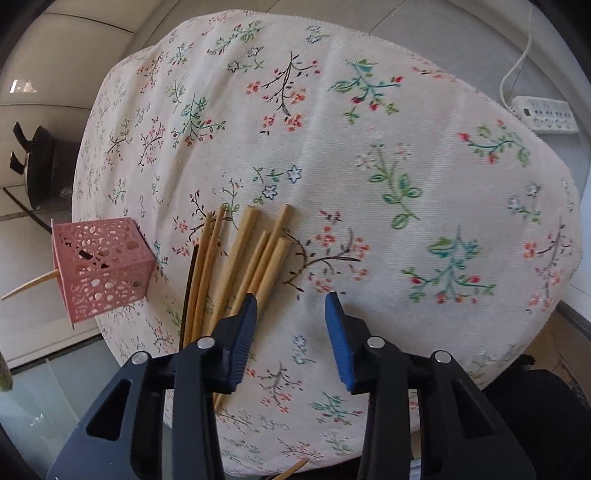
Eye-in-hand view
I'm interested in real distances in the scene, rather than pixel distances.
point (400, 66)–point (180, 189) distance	7.0 in
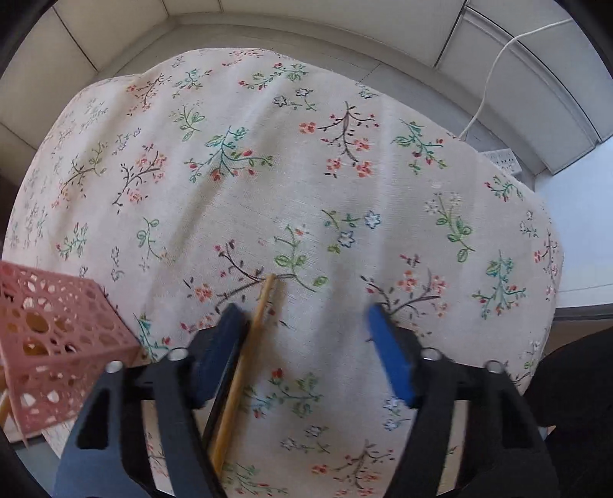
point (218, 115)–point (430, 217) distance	6.1 in
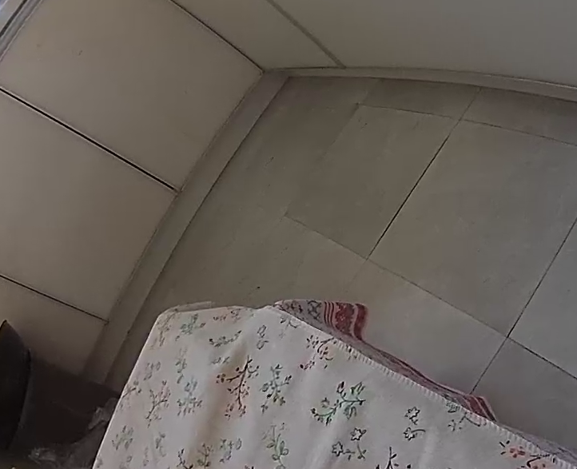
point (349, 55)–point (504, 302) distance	23.2 in
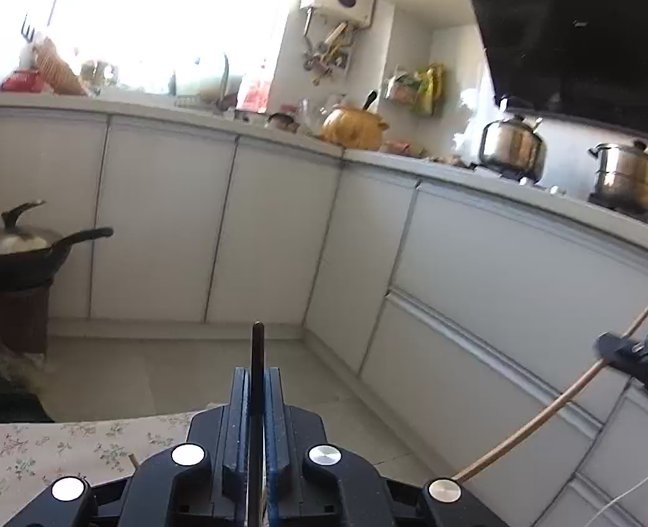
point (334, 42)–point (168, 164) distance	44.6 in
